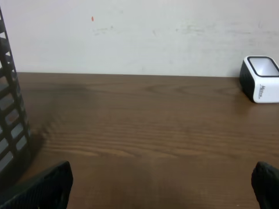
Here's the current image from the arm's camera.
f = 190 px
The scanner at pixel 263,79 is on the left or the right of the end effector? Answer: Right
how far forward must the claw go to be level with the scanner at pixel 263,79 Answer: 14.2 in
